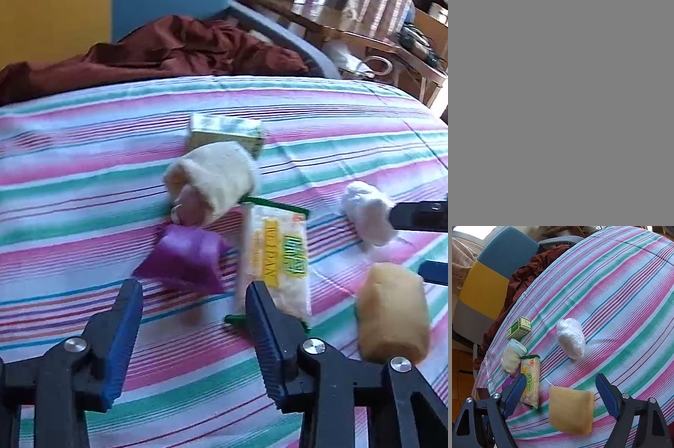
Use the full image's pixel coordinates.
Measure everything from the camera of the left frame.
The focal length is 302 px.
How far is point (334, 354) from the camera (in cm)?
7.1
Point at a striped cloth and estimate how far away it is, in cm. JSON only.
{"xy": [23, 179], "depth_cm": 23.8}
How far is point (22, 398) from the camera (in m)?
0.060
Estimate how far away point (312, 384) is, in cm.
6.5
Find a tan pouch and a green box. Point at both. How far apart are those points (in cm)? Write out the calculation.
Tan pouch: at (393, 317), depth: about 16.0 cm
Green box: at (227, 132), depth: about 27.3 cm
Difference in the image plane: about 17.7 cm
Depth difference = 27.3 - 16.0 = 11.3 cm
Straight-line distance = sqrt(difference in the image plane^2 + depth difference^2) = sqrt(17.7^2 + 11.3^2) = 21.0 cm
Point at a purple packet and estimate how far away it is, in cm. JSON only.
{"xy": [186, 260], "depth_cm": 17.6}
